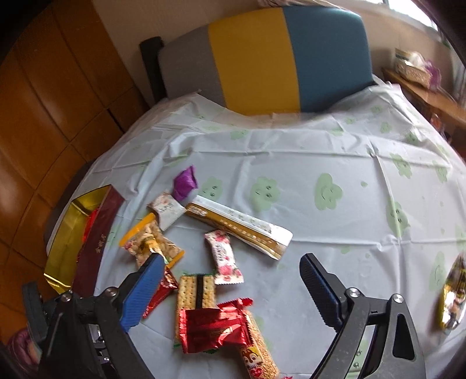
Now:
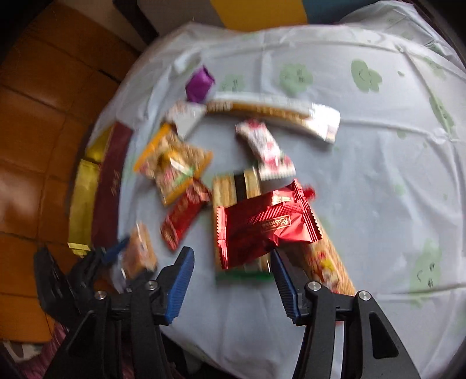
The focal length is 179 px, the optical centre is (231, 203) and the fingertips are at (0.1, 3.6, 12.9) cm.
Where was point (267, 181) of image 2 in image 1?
[221, 285]
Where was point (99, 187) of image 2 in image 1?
[85, 241]
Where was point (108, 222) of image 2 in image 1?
[89, 275]
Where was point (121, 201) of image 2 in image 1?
[103, 261]
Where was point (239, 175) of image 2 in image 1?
[201, 277]
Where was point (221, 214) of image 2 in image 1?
[183, 315]
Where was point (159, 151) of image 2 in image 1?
[142, 236]
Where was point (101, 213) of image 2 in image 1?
[84, 265]
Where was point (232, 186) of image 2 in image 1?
[194, 285]
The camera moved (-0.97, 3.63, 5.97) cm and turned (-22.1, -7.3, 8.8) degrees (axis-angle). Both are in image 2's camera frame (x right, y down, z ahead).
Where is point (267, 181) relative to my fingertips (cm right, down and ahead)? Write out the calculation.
In image 1: (221, 285)
Lens distortion: too large to triangulate
Depth by eye ~ 16.9 cm
Right of the camera = (x - centre x) * depth / focal length = (267 - 231) * 16.9 / 179 = 3.4 cm
Down from the camera = (y - centre y) * depth / focal length = (181 - 203) * 16.9 / 179 = -2.1 cm
Offset = (right, down, depth) - fingertips = (3.4, -2.1, 16.9) - (0.1, 3.6, 12.9) = (3.3, -5.7, 4.0) cm
Between the fingers? no
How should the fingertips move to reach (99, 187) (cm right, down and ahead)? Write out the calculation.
In image 1: (85, 241)
Lens distortion: too large to triangulate
Depth by eye ~ 24.2 cm
Right of the camera ~ -22.5 cm
Down from the camera ~ -2.8 cm
Offset = (right, down, depth) - fingertips = (-22.5, -2.8, 24.2) - (0.1, 3.6, 12.9) = (-22.6, -6.4, 11.3) cm
Between the fingers? no
